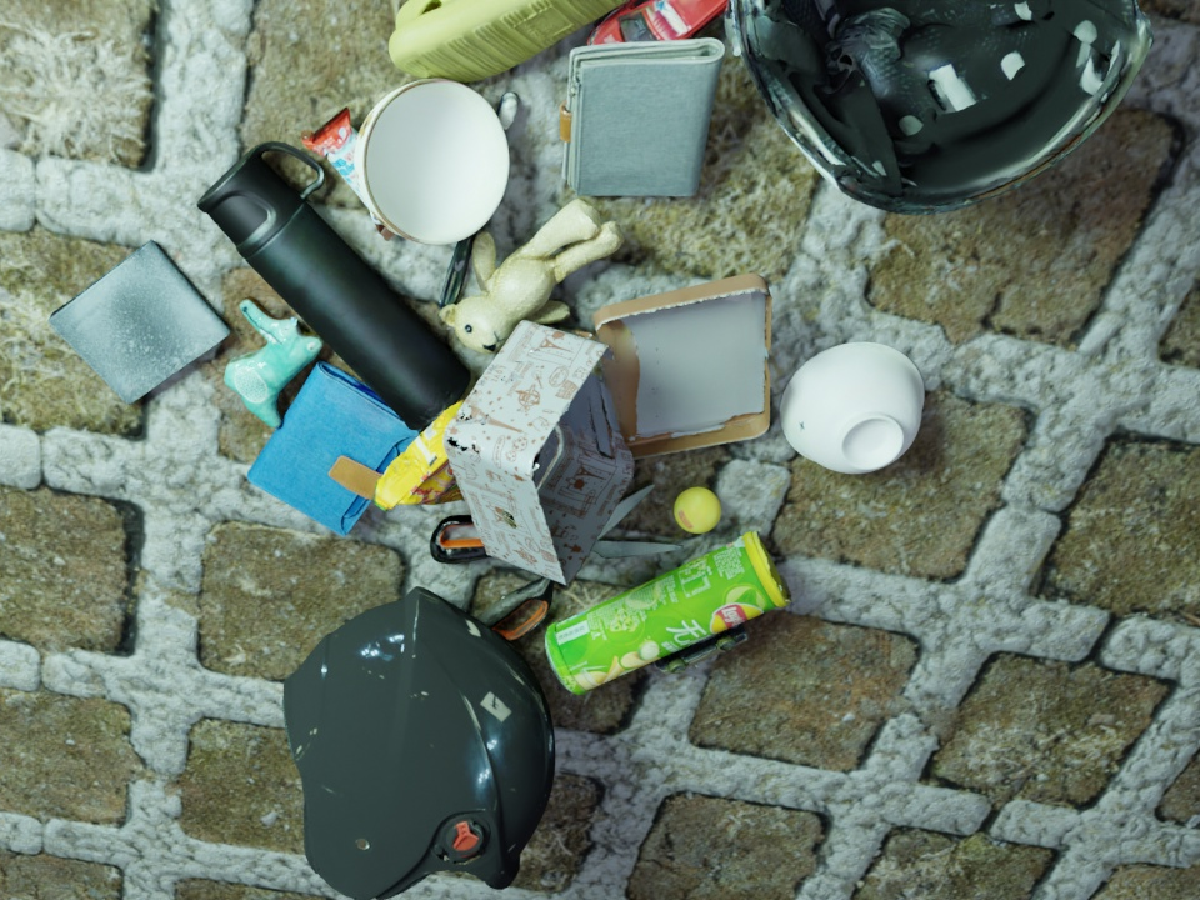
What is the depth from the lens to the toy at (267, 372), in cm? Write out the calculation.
Opposite edges: (295, 318), (246, 408)
Actual span parallel to the image plane ≈ 8.4 cm
Apparent span = √((295 - 246)² + (408 - 318)²) = 102 px
Focal length ≈ 1150 px
Depth = focal length × actual span / apparent span = 1150 × 8.4 / 102 = 94.7 cm
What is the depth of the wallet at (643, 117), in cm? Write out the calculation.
Opposite edges: (560, 114), (711, 114)
Actual span parallel to the image plane ≈ 10.6 cm
Apparent span = 711 - 560 = 151 px
Depth = focal length × actual span / apparent span = 1150 × 10.6 / 151 = 80.7 cm
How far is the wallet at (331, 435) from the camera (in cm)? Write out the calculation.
Opposite edges: (368, 387), (293, 508)
Actual span parallel to the image plane ≈ 12.1 cm
Apparent span = √((368 - 293)² + (508 - 387)²) = 142 px
Depth = focal length × actual span / apparent span = 1150 × 12.1 / 142 = 98.0 cm
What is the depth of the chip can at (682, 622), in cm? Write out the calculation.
Opposite edges: (554, 670), (774, 565)
Actual span parallel to the image plane ≈ 22.1 cm
Apparent span = √((774 - 554)² + (670 - 565)²) = 244 px
Depth = focal length × actual span / apparent span = 1150 × 22.1 / 244 = 104.2 cm
